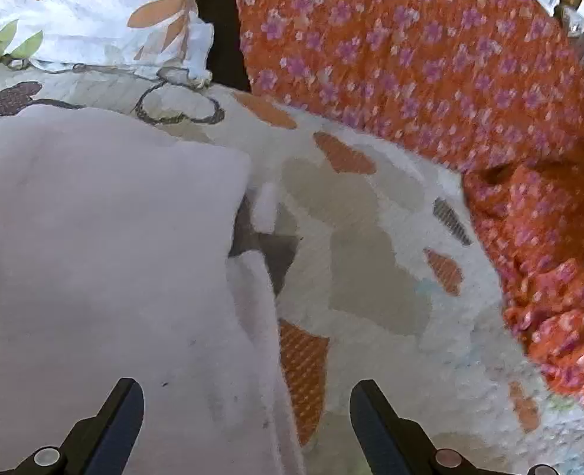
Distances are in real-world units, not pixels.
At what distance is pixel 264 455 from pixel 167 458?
0.041 m

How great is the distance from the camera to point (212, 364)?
0.148 m

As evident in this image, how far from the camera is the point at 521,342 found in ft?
1.157

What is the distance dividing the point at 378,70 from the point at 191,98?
291 millimetres

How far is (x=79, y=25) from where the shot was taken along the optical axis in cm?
33.7

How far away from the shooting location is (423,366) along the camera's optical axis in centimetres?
26.4

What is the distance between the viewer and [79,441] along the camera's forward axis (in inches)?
2.54

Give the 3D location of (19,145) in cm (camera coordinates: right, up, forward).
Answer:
(-16.3, 6.3, 17.1)

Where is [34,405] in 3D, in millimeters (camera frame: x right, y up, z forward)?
(-102, -65, 106)

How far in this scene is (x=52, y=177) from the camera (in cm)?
17.1

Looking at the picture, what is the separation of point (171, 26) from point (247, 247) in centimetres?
35.4

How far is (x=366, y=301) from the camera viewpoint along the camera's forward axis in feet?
0.940

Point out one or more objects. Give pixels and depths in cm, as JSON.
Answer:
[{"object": "folded white garment", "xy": [76, 306], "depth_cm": 13.7}, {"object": "quilt", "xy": [371, 236], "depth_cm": 35.1}, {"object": "orange flowered cloth", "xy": [430, 35], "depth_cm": 46.2}]

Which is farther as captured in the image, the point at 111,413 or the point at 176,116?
the point at 176,116

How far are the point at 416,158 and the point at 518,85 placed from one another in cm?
23.6

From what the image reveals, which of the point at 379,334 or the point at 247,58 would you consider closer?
the point at 379,334

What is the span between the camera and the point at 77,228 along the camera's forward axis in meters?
0.158

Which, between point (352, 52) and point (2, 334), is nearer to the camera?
point (2, 334)
